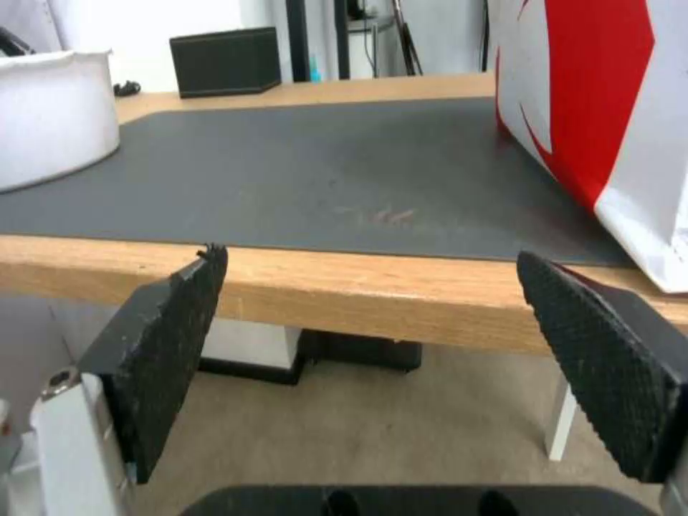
Q1. Is the separation between pixel (x=245, y=185) and the camera under 450 mm?
A1. yes

Q2. From this vantage point, how far off is pixel (x=385, y=379)?
A2. 1232 mm

Q3. Is it the case that pixel (x=317, y=249) is closer to the camera than pixel (x=314, y=188)?
A3. yes

Q4. Report the point-to-point distance between pixel (x=317, y=249) and pixel (x=245, y=185).
A4. 134 mm

